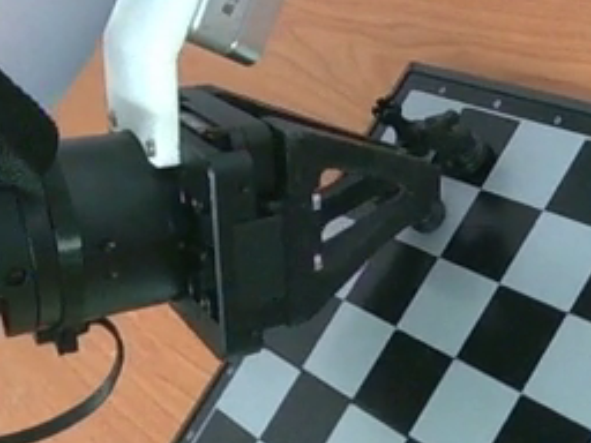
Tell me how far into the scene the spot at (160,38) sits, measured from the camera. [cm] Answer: Looks like 26.9 centimetres.
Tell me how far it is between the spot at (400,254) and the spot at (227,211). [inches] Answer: Roughly 4.5 inches.
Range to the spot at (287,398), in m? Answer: I'd estimate 0.358 metres.
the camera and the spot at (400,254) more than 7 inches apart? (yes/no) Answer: Yes.
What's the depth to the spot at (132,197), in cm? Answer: The depth is 27.2 centimetres.
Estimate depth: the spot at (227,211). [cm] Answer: The spot at (227,211) sits about 26.1 centimetres away.
